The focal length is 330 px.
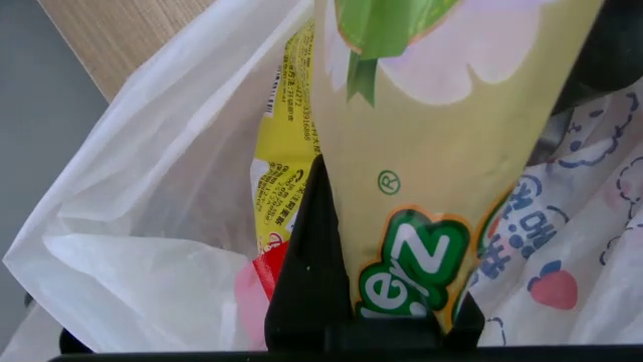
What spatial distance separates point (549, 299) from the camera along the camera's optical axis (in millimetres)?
173

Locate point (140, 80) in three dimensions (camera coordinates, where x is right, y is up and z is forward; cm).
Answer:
(-7.9, 4.3, 14.3)

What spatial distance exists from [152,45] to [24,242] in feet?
0.54

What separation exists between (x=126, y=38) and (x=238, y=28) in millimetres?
144

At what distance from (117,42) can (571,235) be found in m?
0.33

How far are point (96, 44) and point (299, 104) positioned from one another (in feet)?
0.73

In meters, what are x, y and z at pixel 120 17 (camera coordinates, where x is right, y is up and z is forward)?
(-0.150, 0.121, 0.243)

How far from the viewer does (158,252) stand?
13.8cm

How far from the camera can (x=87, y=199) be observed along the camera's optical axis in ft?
0.44

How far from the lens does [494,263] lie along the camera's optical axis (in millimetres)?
199

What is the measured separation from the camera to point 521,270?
0.19 m

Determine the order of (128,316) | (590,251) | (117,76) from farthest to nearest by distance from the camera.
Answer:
(117,76) → (590,251) → (128,316)

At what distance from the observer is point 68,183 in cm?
13.2

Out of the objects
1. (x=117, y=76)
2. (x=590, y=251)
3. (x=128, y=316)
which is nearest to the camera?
(x=128, y=316)

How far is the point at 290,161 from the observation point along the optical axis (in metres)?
0.11

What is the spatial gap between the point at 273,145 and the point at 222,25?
6.8cm

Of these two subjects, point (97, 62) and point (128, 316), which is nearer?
point (128, 316)

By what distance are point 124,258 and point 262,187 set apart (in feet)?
0.23

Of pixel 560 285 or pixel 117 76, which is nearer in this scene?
pixel 560 285

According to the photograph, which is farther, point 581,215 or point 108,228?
point 581,215

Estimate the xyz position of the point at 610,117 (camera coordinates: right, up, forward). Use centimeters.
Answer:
(16.5, 3.6, 18.7)

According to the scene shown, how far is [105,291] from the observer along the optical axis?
13.5 cm

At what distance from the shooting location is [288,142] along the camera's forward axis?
0.11 metres
